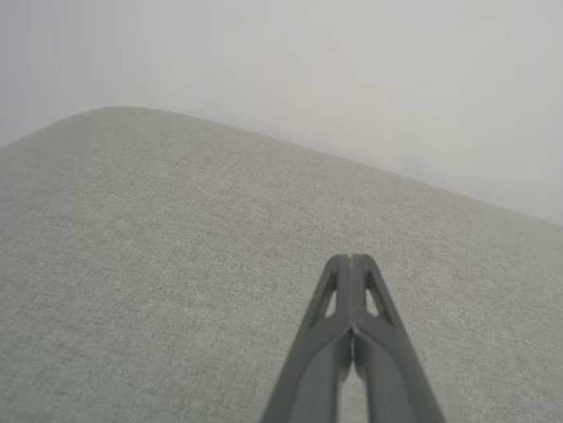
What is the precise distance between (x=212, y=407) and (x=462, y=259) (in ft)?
0.771

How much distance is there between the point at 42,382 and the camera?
0.202m

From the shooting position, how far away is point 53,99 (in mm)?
800

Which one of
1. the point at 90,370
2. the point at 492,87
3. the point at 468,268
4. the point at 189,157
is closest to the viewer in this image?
the point at 90,370

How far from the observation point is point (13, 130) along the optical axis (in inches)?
33.50

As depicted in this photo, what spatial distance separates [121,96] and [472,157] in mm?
637

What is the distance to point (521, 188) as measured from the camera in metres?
0.665

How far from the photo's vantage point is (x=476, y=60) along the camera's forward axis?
585mm

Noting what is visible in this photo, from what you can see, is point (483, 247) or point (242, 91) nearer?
point (483, 247)

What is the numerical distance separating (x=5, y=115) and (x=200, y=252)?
2.489 ft

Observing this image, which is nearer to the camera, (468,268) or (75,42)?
(468,268)

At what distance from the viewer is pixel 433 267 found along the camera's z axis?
0.303 metres

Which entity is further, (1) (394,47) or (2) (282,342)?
(1) (394,47)

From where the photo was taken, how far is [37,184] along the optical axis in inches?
13.38

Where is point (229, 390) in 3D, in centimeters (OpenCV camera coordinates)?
(-2.6, 9.3, 20.6)

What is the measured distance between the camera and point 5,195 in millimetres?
324

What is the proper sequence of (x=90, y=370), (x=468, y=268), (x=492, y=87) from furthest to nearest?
(x=492, y=87)
(x=468, y=268)
(x=90, y=370)

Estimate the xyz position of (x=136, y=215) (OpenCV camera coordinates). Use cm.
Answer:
(-10.6, 0.3, 31.4)

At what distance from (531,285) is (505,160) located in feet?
1.385

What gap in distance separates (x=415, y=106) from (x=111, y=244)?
53.5cm

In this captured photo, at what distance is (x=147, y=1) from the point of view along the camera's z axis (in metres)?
0.670

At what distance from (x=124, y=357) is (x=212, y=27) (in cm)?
58.4

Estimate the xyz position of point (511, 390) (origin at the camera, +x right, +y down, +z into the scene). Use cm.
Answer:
(14.4, 11.4, 21.7)
